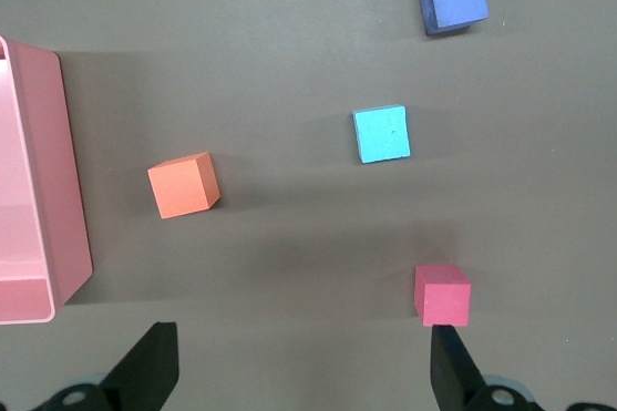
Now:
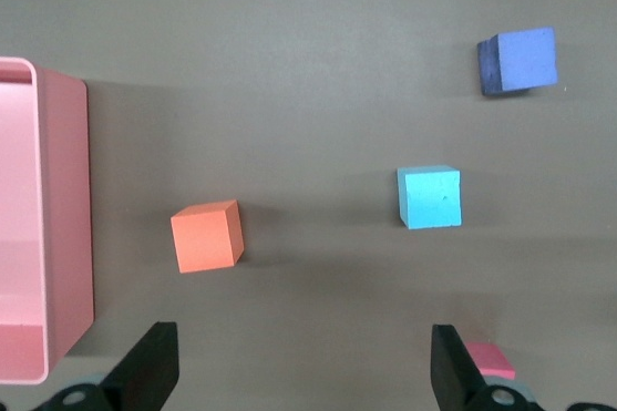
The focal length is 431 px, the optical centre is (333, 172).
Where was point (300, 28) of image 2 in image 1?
out of view
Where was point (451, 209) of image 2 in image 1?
[400, 142]
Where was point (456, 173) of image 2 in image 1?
[402, 108]
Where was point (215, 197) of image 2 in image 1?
[189, 150]
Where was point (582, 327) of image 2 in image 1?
[533, 243]
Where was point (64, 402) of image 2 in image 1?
on the gripper
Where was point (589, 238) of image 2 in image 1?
[535, 162]
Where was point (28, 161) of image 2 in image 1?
[13, 131]
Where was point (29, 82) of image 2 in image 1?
[2, 56]
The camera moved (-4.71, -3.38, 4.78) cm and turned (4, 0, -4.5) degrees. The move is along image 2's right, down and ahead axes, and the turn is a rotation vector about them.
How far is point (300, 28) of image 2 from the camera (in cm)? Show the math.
Match in image 1: out of view, so can't triangulate
Depth ≈ 49.4 cm
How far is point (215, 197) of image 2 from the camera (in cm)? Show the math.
Match in image 1: (189, 150)
Lens distortion: small
Without the rotation = (189, 150) rotated by (-4, 0, 4.5) degrees = (190, 169)
Shift in y = 169 − 197 = -28 px
Pixels from centre = 169 − 172 = -3 px
Depth = (focal length × move down − pixels from centre × move ahead) / shift = (431 × (-3.38) − (-3) × 4.78) / (-28) = (-1456.78 − (-14.34)) / (-28) = -1442.44 / (-28) = 51.5 cm
